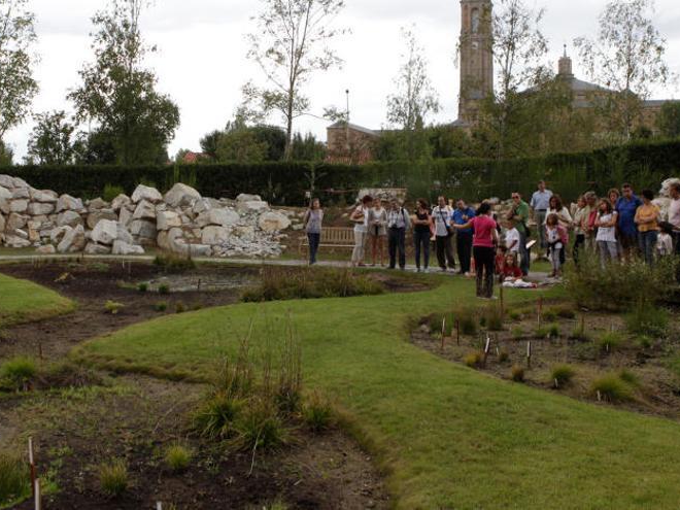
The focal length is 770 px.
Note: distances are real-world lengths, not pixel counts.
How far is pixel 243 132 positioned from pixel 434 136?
12848 mm

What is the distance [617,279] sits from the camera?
36.4 feet

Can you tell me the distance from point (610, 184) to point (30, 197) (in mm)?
20521

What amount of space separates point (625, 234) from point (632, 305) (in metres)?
3.04

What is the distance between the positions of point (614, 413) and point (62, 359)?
6.17 meters

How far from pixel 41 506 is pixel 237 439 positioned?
4.97 feet

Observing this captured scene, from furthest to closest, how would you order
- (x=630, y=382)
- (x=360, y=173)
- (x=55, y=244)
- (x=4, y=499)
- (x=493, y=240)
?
(x=360, y=173), (x=55, y=244), (x=493, y=240), (x=630, y=382), (x=4, y=499)

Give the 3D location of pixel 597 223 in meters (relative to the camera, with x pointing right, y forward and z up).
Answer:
(4.57, 13.54, 0.57)

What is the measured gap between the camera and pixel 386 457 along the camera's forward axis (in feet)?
19.0

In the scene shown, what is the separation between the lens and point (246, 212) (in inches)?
1132

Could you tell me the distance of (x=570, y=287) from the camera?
1170cm

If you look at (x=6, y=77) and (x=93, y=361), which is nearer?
(x=93, y=361)

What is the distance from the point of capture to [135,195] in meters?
27.8

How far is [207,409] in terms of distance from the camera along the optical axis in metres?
6.36

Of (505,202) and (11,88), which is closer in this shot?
(505,202)

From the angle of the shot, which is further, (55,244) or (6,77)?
(6,77)

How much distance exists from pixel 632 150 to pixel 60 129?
28323 millimetres

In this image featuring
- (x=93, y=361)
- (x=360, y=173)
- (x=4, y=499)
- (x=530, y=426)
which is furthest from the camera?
(x=360, y=173)

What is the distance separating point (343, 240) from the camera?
25.0 m

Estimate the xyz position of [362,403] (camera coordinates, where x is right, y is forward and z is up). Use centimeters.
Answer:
(20, 691, -134)

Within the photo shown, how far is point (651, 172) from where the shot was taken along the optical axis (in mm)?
23249

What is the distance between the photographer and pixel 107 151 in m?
41.1

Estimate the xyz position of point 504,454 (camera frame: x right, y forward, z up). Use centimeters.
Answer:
(121, 561, -147)
